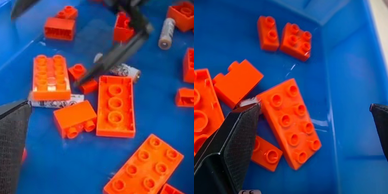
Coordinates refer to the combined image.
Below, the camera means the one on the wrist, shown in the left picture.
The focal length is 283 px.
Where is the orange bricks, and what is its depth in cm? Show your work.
Position in the image: (116, 105)
Opposite edges: (97, 105), (132, 107)
Size in pixels = sqrt((132 - 97)^2 + (107 - 105)^2) = 35 px
Real size ≈ 2.8 cm
Depth = focal length * real size / size in pixels = 283 * 2.8 / 35 = 22.6 cm
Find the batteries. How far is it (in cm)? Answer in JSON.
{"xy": [167, 33], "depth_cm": 29.4}
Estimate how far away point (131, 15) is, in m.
0.225
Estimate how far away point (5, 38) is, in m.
0.252
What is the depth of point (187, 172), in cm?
20.3
